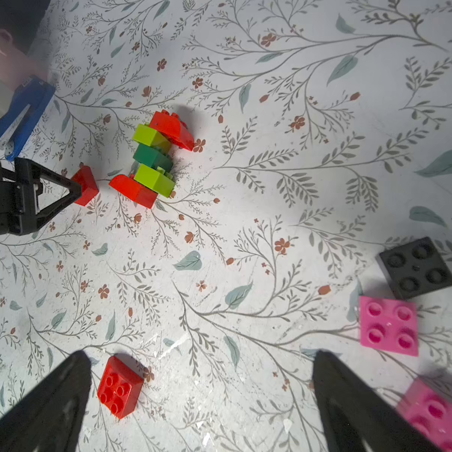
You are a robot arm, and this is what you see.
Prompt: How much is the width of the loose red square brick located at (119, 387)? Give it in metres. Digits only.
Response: 0.043

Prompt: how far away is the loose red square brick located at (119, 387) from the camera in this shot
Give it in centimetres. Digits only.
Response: 24.6

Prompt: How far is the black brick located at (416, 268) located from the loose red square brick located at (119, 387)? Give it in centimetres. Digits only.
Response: 26.7

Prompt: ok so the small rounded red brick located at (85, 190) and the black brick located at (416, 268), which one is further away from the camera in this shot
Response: small rounded red brick

